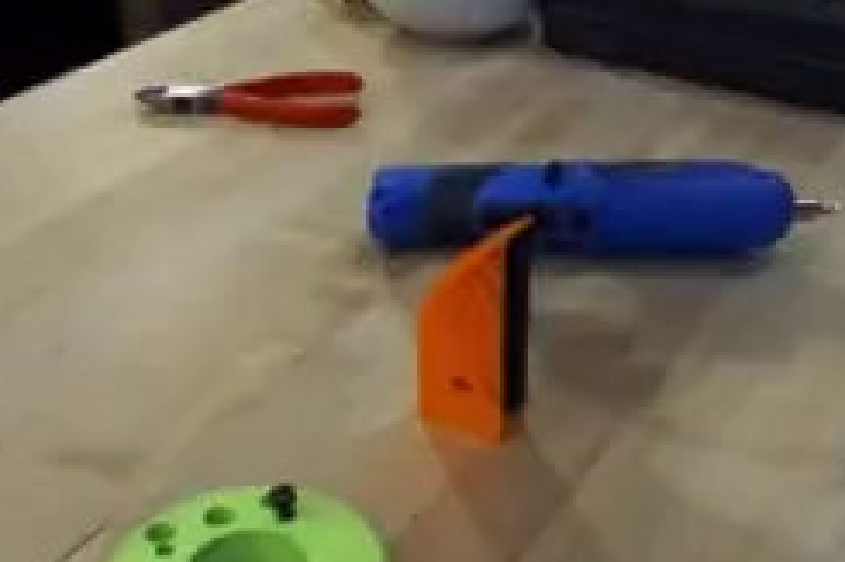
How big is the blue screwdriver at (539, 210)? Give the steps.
Real span ≈ 23.6 cm
Edge pixels: (367, 210), (832, 210)
Apparent span = 832 − 367 = 465 px
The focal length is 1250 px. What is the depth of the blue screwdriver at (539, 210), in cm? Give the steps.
Depth = focal length × real span ÷ apparent span = 1250 × 23.6 ÷ 465 = 63.4 cm
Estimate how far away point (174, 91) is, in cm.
74.5
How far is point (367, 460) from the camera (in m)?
0.48
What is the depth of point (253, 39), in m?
0.85
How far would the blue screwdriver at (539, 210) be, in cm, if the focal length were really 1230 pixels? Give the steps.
Depth = focal length × real span ÷ apparent span = 1230 × 23.6 ÷ 465 = 62.4 cm
